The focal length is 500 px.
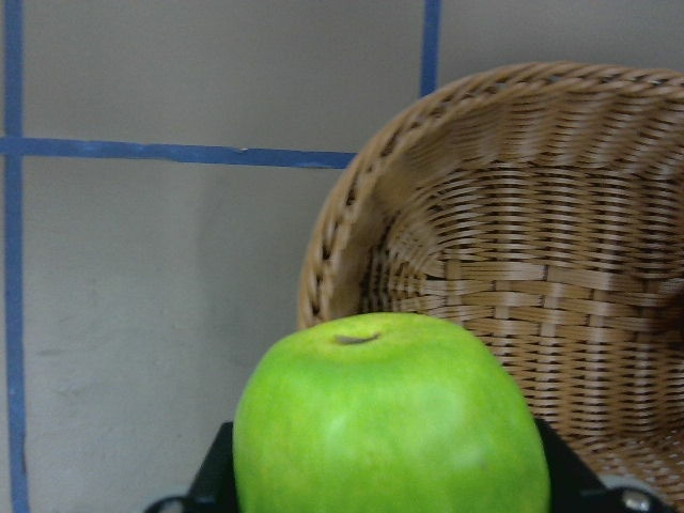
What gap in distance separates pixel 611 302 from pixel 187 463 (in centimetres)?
28.0

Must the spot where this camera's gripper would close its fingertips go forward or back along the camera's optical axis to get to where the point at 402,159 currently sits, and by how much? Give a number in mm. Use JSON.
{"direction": "forward", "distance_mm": 79}

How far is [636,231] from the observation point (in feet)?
1.01

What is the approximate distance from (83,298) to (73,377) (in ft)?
0.16

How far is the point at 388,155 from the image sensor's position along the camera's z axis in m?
0.23

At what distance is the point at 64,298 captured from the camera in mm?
287

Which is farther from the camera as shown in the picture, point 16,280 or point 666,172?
point 666,172

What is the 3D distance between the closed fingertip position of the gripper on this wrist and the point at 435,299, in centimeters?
14.6

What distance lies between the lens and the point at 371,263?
0.29m

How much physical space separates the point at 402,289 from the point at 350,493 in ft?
0.64

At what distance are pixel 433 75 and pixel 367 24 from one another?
48 mm

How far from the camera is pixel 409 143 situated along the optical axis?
9.05 inches

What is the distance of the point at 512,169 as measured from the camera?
296 mm

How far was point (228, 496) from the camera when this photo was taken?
10.8 centimetres

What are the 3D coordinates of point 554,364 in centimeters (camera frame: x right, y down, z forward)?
(13.0, 6.7, 30.7)

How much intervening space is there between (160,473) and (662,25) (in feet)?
1.35

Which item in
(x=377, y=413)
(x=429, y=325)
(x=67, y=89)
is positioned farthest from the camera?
(x=67, y=89)

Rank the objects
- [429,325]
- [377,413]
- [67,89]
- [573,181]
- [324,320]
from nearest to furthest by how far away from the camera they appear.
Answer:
[377,413] < [429,325] < [324,320] < [67,89] < [573,181]

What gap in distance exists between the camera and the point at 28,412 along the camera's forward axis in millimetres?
292

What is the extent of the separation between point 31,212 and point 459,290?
0.820 ft

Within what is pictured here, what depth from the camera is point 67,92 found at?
0.28 meters

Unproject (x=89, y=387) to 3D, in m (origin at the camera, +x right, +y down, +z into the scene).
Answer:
(-0.151, 0.078, 0.294)

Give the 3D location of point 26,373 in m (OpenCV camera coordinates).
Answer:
(-0.186, 0.069, 0.290)

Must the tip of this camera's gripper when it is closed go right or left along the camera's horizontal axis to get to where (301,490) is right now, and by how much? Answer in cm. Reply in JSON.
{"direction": "left", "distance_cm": 2.0}

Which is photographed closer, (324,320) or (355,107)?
(324,320)

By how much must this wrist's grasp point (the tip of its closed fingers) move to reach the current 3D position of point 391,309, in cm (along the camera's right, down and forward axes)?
(1.6, -2.6, 13.6)

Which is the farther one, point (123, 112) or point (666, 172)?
point (666, 172)
